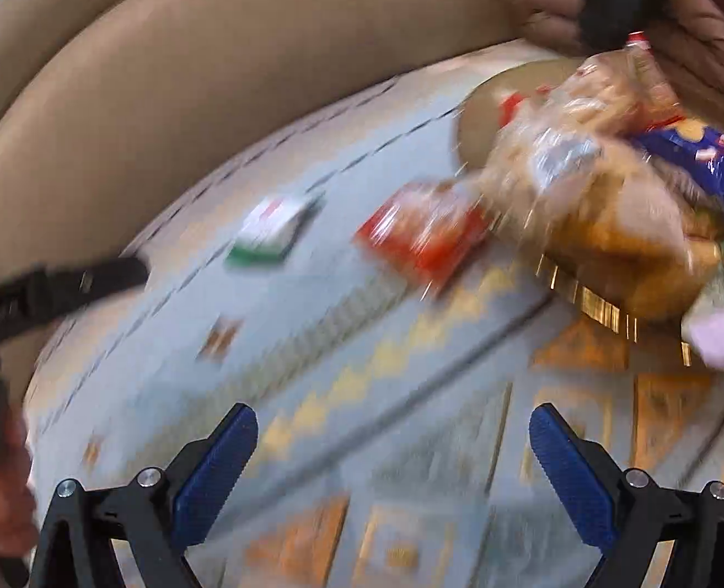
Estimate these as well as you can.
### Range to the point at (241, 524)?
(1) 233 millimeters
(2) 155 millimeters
2

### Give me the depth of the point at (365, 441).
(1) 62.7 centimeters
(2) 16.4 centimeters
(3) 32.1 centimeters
2

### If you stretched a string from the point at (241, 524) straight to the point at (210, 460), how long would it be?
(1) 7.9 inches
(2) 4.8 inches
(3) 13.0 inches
2

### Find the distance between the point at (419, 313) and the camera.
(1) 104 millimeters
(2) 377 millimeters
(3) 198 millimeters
3

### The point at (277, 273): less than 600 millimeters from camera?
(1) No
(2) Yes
2

